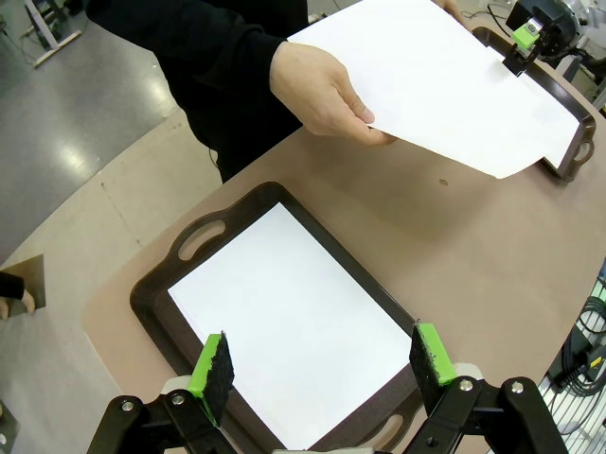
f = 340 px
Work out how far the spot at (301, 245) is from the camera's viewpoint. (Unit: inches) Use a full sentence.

The camera sees the spot at (301, 245) at a depth of 19.7 in.

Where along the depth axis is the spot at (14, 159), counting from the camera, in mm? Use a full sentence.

The range from the camera to the spot at (14, 159) is 1702 mm.

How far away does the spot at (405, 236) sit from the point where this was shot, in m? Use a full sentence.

The spot at (405, 236) appears at a camera distance of 0.510 m.

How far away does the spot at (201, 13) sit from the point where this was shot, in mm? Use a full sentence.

The spot at (201, 13) is at a depth of 335 mm.

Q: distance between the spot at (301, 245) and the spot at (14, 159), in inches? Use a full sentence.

distance from the spot at (301, 245) to the spot at (14, 159) is roughly 91.7 in

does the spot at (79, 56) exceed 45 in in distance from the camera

Yes.

